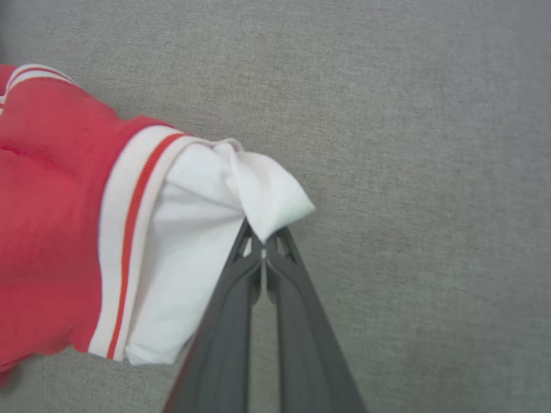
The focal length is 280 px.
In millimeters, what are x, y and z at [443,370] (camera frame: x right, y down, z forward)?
(85, 83, 143)

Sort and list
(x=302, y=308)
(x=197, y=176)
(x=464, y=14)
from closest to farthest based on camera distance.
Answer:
(x=302, y=308) < (x=197, y=176) < (x=464, y=14)

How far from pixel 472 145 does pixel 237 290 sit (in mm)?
173

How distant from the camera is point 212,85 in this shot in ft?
0.596

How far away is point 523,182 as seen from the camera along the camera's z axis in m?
0.166

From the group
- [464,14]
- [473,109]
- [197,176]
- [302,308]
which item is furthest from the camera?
[464,14]

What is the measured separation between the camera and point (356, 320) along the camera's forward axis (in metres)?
0.148

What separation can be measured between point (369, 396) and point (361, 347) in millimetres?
23

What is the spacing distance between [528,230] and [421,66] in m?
0.120

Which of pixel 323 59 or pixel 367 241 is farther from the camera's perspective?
pixel 323 59

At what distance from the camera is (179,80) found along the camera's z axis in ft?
0.601

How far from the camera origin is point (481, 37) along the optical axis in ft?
0.652

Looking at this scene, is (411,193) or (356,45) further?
(356,45)

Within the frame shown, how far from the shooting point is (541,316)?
14.8 centimetres

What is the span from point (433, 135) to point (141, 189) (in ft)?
0.545

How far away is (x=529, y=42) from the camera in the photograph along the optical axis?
20.0 centimetres

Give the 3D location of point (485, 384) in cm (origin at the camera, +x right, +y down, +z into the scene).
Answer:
(10.6, 9.0, 14.1)

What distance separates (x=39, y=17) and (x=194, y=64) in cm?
14.7

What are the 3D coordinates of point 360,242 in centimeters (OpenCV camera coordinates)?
(4.6, 1.9, 15.6)

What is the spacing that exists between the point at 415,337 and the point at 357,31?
19.8 centimetres

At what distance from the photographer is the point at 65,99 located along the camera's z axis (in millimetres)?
112

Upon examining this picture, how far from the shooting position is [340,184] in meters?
0.163

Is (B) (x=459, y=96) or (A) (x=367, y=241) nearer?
(A) (x=367, y=241)
